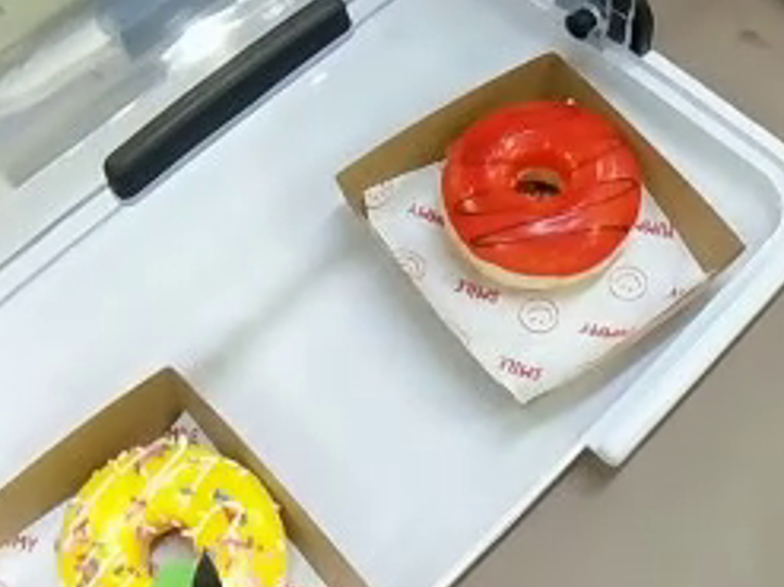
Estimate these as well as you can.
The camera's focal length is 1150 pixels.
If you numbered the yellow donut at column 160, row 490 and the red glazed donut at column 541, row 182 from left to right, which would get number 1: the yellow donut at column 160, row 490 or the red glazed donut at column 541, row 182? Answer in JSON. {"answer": "the yellow donut"}
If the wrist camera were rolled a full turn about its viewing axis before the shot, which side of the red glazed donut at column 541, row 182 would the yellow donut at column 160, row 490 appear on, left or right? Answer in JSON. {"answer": "left"}
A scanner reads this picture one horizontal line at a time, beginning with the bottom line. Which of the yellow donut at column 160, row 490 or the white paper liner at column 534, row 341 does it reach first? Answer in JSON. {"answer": "the yellow donut"}
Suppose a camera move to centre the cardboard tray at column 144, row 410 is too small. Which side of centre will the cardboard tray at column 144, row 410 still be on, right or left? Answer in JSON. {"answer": "left"}
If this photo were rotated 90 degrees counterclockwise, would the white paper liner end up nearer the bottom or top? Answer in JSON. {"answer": "top"}
